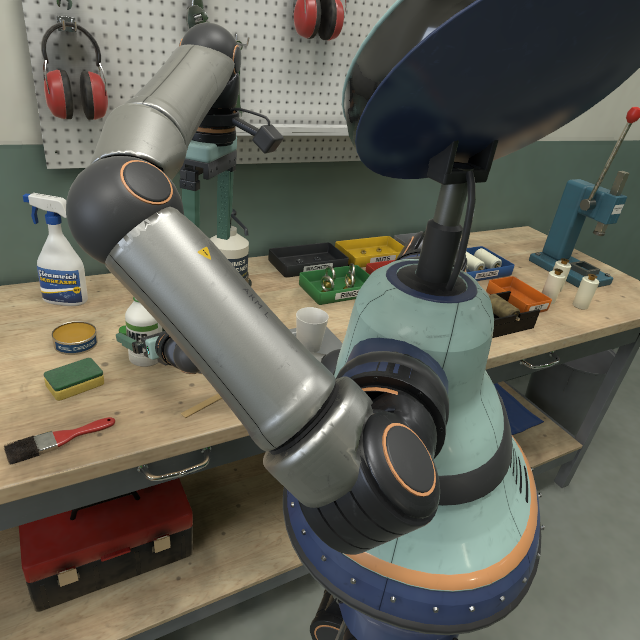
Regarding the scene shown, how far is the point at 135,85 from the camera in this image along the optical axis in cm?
124.9

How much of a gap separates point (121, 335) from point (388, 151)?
80.1 cm

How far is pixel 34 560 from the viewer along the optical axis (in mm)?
1234

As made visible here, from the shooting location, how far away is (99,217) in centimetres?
38.0

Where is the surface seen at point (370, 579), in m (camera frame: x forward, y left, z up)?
(0.584, -0.056, -0.286)

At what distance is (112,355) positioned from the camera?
45.58 inches

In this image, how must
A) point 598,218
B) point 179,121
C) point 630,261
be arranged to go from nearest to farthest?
point 179,121
point 598,218
point 630,261

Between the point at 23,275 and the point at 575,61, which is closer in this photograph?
the point at 575,61

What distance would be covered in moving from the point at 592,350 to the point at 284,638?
129.6cm

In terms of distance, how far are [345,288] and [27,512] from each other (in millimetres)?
931

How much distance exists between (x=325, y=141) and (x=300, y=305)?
0.51 metres

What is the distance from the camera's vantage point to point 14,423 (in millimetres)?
955

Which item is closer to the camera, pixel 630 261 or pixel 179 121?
pixel 179 121

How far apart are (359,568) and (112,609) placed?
104.2 centimetres

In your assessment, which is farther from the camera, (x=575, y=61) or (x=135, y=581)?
(x=135, y=581)

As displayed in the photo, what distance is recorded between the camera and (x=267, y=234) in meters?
1.66

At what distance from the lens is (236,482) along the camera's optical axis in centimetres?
172.4

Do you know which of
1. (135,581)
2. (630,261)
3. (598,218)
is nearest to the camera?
(135,581)

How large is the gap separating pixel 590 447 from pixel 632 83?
1.57m

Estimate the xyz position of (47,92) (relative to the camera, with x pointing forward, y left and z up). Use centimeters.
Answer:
(112.0, 57.6, 48.1)

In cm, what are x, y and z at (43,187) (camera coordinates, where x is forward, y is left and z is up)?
(128.8, 67.2, 32.2)

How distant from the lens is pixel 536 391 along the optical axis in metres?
2.48

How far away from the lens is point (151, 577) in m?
1.42
